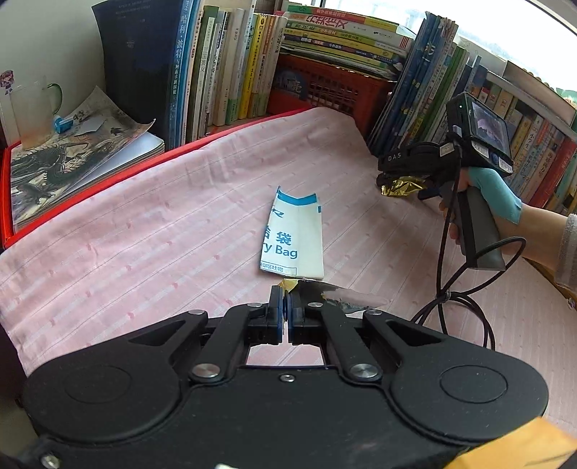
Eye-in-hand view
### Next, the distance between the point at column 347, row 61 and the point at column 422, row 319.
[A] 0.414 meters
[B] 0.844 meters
A

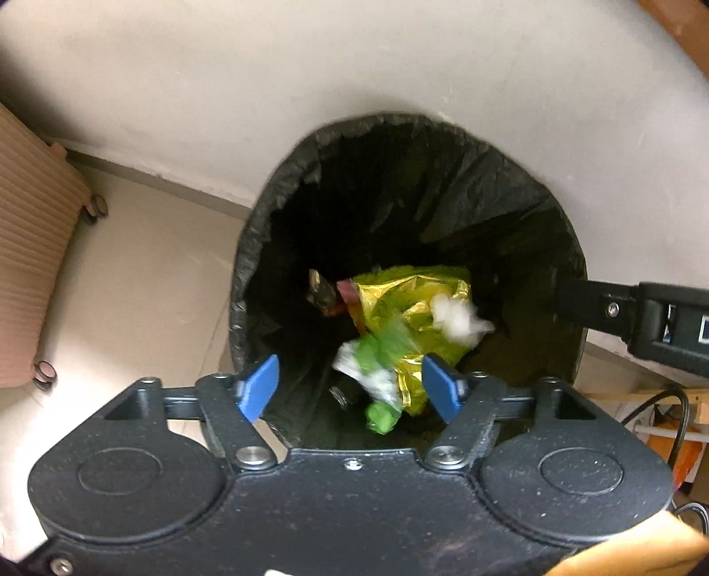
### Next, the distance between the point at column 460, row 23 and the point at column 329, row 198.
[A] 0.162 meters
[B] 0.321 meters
A

